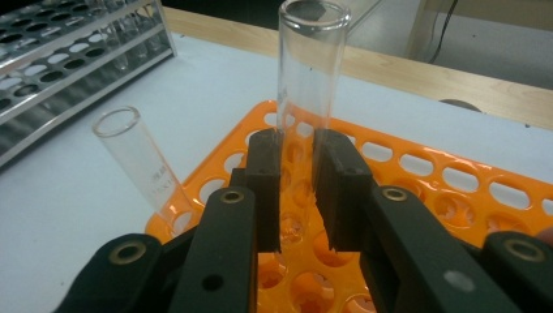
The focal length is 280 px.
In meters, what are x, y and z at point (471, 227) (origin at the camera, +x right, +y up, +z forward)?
(0.091, -0.033, 0.131)

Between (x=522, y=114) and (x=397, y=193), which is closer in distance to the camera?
(x=397, y=193)

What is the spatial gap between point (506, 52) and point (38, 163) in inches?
82.46

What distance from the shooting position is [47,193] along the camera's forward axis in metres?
0.219

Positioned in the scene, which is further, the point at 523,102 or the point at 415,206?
the point at 523,102

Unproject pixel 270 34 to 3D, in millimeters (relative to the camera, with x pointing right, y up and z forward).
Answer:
(-8, 182, 422)

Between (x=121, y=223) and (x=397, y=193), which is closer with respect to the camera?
(x=397, y=193)

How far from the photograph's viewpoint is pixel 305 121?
77mm

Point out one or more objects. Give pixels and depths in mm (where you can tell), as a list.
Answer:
- clear glass tube [307, 84]
- orange rack [418, 172]: 165 mm

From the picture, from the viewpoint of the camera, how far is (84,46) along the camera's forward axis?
11.10 inches

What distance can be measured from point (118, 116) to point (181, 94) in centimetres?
21.4

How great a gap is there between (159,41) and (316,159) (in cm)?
31.8

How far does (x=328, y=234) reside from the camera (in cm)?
8.8

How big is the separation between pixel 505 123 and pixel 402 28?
1926 mm

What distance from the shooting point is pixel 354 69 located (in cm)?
34.8

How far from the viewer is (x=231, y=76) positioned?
0.316 m

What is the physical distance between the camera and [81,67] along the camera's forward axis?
262mm

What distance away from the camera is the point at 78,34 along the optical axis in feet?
0.815
